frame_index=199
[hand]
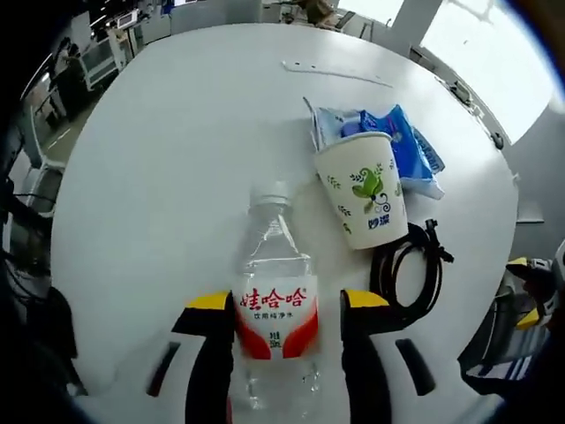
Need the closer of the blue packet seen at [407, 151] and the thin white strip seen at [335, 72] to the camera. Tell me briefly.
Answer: The blue packet, I think.
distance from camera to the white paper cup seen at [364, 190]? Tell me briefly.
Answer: Close to 0.123 m.
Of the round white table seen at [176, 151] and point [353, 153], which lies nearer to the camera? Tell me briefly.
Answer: Going with point [353, 153].
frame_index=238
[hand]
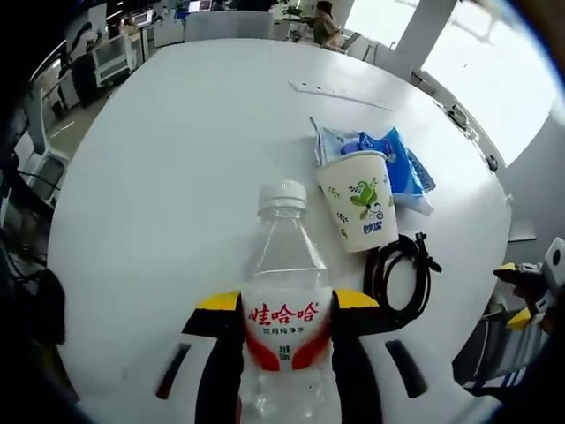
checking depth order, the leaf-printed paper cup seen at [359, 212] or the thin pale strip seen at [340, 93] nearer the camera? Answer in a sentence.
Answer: The leaf-printed paper cup is closest.
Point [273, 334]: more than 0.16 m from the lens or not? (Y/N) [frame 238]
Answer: N
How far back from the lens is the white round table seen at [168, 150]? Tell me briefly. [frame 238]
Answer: Looks like 0.191 m.
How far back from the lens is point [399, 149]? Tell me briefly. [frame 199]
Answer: Close to 0.192 m.
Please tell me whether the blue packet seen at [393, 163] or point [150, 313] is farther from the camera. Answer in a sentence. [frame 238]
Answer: The blue packet seen at [393, 163] lies farther out.
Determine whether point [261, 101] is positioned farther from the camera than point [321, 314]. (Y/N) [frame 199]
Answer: Y
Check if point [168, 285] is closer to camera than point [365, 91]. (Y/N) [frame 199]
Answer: Y
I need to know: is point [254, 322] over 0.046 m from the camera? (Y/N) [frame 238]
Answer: Y
